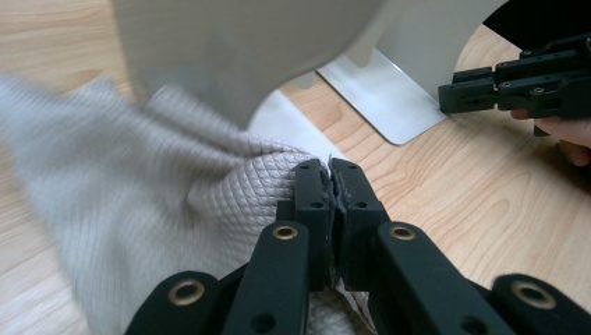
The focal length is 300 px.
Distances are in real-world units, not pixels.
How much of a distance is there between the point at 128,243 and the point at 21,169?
0.232ft

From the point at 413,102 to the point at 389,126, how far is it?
46 mm

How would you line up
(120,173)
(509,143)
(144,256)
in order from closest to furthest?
(144,256), (120,173), (509,143)

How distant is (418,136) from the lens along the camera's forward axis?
23.3cm

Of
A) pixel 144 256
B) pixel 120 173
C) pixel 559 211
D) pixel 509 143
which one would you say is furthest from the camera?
pixel 509 143

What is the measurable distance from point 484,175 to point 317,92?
142mm

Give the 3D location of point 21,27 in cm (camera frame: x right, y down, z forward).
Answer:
(-17.6, -9.0, 19.4)

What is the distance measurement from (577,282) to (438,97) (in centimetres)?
16.3

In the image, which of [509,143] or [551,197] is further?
[509,143]

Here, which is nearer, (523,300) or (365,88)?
(523,300)

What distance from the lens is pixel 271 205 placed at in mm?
105

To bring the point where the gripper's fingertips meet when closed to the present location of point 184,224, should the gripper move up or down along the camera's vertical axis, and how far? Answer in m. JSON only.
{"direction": "down", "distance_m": 0.018}

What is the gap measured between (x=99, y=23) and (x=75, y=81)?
0.07 metres

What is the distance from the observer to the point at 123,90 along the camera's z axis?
18.6 centimetres

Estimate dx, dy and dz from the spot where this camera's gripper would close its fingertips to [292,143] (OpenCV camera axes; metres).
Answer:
(-0.013, -0.022, 0.082)

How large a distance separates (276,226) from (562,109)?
24.0 centimetres

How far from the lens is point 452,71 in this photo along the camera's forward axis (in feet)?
0.82

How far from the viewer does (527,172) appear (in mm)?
246

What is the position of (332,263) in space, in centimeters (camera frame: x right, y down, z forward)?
(1.1, 2.8, 8.8)

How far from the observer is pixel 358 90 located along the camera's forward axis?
9.68 inches

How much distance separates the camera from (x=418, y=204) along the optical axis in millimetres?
192

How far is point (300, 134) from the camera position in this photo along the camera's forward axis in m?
0.20

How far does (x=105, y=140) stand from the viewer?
5.78 inches

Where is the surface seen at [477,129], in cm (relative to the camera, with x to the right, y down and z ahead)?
(15.9, -3.3, 26.1)

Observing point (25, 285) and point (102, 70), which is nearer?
point (25, 285)

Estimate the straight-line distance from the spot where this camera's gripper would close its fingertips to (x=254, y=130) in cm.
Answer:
9.3

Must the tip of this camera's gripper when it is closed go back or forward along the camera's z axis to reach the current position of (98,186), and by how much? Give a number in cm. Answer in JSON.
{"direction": "forward", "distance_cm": 2.1}
